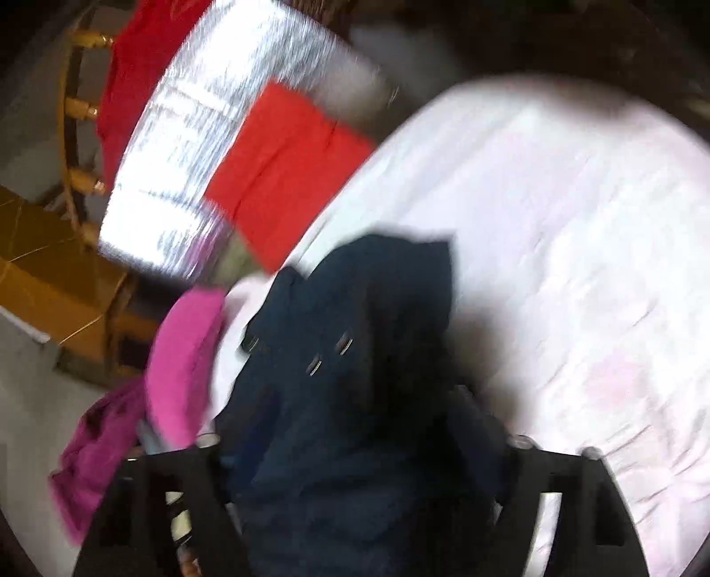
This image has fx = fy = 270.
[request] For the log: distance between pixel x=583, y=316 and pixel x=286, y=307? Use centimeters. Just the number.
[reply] 34
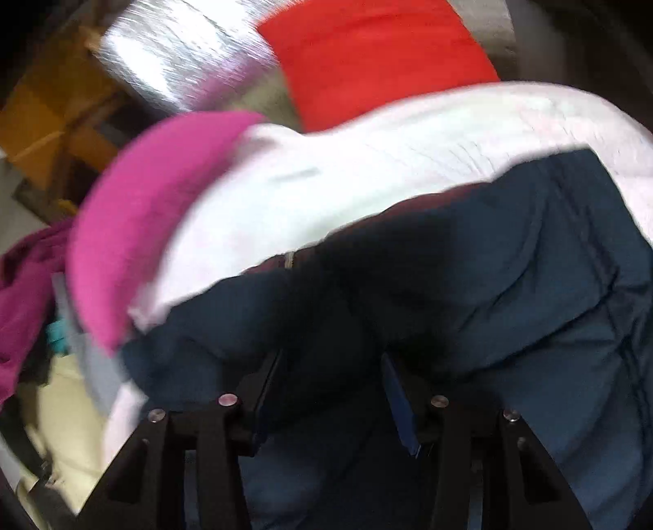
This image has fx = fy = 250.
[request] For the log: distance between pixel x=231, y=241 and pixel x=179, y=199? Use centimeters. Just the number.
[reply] 9
